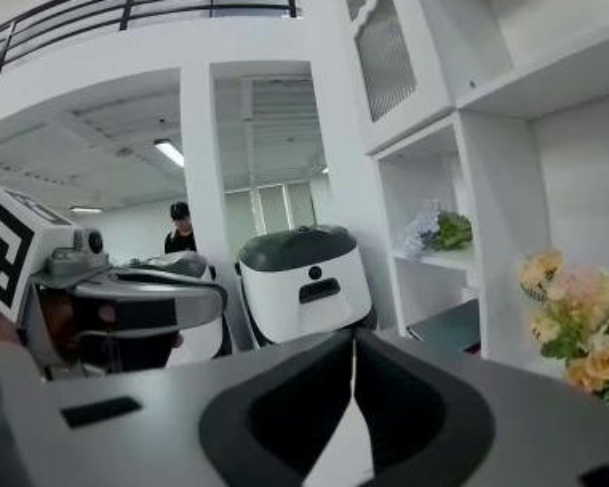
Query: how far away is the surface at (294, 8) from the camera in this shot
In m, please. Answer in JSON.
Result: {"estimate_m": 1.67}
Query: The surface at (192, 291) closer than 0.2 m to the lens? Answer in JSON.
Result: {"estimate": true}
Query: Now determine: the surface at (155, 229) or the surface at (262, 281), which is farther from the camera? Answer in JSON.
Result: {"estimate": "surface at (155, 229)"}
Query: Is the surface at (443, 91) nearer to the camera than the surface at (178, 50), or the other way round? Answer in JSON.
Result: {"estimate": "surface at (443, 91)"}
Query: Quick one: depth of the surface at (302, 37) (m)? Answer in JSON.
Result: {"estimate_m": 1.59}
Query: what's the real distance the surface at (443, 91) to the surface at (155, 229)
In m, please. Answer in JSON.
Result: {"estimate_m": 6.14}
